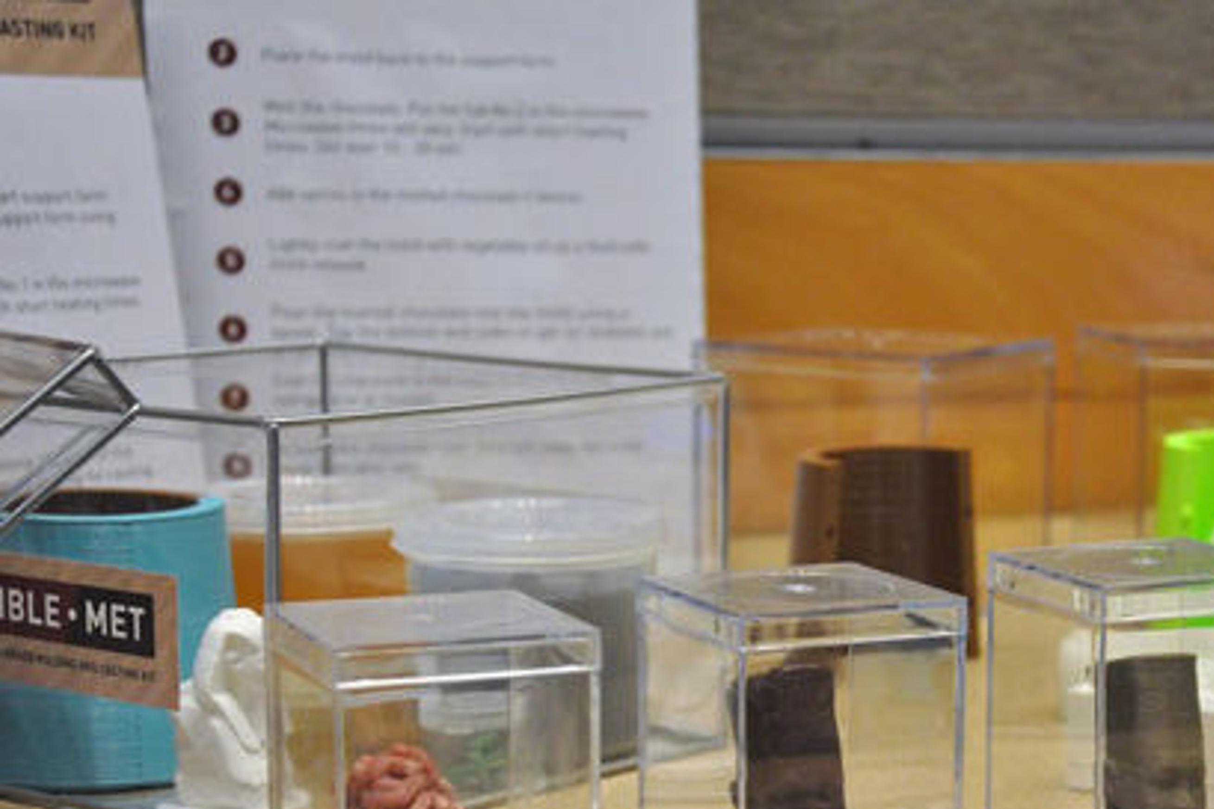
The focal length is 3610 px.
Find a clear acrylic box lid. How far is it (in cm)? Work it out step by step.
Location: (419, 628)
Edge pixels: (273, 636), (589, 625)
Span in pixels = sqrt((589 - 273)**2 + (636 - 625)**2) = 316 px
Physical span ~ 6.9 cm
Depth = focal length * physical span / span in pixels = 3610 * 6.9 / 316 = 78.8 cm
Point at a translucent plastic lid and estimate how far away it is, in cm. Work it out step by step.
Location: (531, 533)
Edge pixels: (396, 536), (659, 529)
Span in pixels = sqrt((659 - 396)**2 + (536 - 529)**2) = 263 px
Physical span ~ 6.7 cm
Depth = focal length * physical span / span in pixels = 3610 * 6.7 / 263 = 92.0 cm
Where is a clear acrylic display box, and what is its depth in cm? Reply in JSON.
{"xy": [433, 798], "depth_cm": 77.9}
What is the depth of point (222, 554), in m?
0.893
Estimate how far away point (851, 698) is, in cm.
82.3
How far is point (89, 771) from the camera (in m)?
0.896
